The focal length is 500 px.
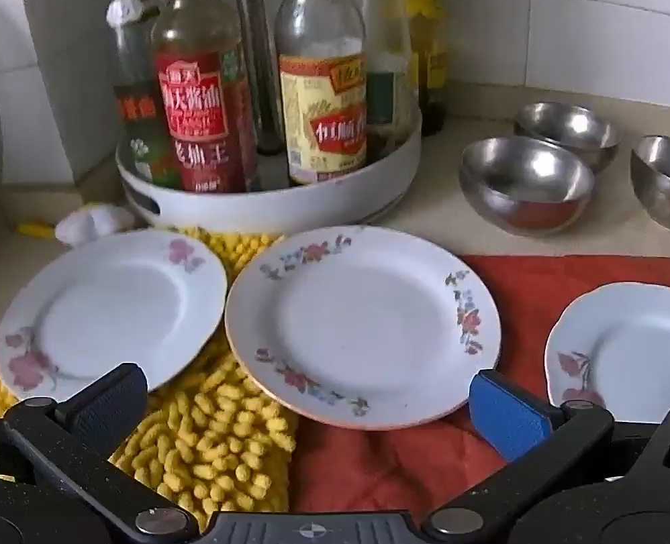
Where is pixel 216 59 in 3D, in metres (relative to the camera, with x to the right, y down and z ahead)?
(-0.077, -0.140, 0.302)

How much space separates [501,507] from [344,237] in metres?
0.313

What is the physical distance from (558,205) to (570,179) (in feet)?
0.213

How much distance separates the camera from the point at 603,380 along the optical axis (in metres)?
0.269

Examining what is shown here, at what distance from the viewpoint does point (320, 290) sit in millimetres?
338

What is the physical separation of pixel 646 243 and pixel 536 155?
0.420 ft

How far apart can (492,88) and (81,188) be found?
0.478 m

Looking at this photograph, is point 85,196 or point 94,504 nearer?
point 94,504

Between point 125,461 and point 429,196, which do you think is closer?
point 125,461

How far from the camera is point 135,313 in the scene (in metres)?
0.327

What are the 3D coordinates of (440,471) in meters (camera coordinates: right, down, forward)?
(0.056, 0.104, 0.243)

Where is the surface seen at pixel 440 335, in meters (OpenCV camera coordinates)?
(0.067, 0.040, 0.312)

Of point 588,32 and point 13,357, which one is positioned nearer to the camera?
point 13,357

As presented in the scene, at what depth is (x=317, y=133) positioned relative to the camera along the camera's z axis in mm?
348

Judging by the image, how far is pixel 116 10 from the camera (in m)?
0.314

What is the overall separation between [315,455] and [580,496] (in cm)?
20.8

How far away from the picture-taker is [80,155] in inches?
17.17

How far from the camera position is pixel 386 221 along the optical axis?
42.3 centimetres

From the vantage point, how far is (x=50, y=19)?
0.356 metres

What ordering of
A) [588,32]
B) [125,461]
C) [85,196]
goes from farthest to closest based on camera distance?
[588,32]
[85,196]
[125,461]

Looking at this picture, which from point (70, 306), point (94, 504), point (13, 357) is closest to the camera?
point (94, 504)

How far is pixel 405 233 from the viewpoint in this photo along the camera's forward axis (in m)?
0.410

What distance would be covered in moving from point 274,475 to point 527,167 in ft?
1.086
